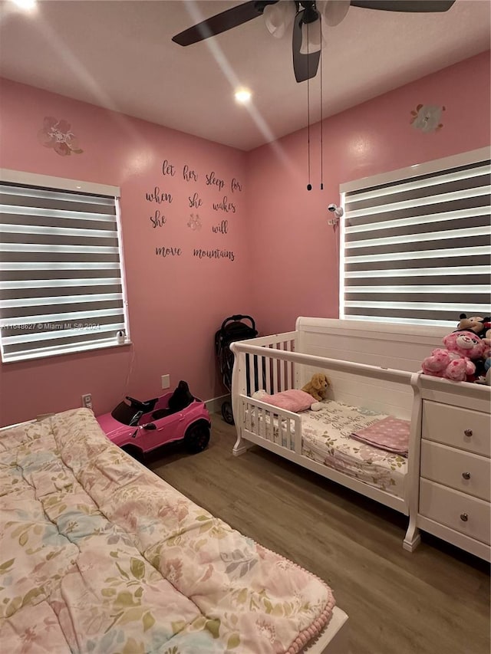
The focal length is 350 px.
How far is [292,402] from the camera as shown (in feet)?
8.43

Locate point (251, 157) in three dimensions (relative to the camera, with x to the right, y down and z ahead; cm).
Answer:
(6, -173, 361)

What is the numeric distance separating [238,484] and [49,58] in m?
2.82

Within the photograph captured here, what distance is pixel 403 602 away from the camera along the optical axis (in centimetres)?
146

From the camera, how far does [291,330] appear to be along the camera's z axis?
3457mm

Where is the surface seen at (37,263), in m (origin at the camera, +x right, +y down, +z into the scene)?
(-1.46, -0.45, 2.49)

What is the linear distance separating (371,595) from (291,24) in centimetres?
254

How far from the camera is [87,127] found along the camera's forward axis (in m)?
2.60

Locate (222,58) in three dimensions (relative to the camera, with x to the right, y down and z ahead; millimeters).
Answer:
(-137, -1575, 2080)

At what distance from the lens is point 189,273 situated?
3.28 metres

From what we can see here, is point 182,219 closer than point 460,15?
No

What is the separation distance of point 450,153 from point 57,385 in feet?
10.2

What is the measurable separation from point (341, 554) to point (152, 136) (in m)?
3.20

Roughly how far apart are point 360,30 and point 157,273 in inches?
83.7

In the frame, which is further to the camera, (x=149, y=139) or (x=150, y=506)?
(x=149, y=139)

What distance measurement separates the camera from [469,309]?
2299mm

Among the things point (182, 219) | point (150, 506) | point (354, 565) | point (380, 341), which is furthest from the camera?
point (182, 219)

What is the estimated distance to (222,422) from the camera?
11.1 feet

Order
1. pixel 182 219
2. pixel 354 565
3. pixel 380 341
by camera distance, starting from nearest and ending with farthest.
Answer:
pixel 354 565 → pixel 380 341 → pixel 182 219

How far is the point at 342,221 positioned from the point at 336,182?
1.07 feet

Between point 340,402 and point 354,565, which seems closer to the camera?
point 354,565

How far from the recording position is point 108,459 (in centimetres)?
153

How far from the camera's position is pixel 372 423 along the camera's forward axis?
2332mm
